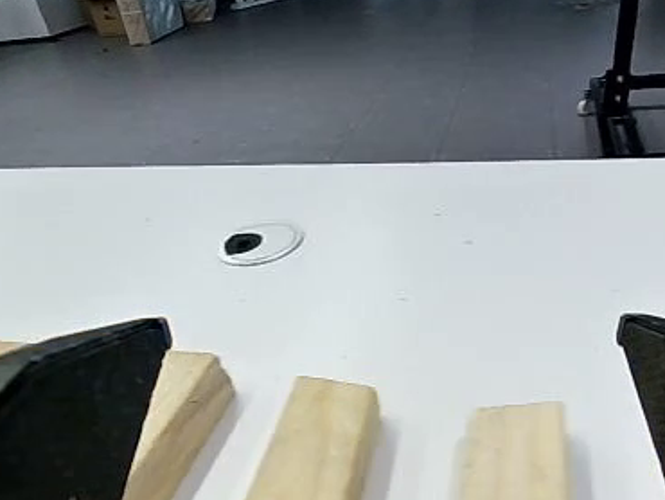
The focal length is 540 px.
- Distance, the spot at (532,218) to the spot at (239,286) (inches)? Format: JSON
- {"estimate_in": 7.6}
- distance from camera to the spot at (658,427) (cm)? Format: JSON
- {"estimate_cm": 8.1}
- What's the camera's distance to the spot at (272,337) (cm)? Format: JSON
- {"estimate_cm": 29.6}
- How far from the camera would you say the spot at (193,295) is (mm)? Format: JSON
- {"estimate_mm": 343}
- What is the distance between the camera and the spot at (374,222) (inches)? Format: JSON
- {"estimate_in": 15.2}
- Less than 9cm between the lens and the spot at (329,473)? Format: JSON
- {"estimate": false}
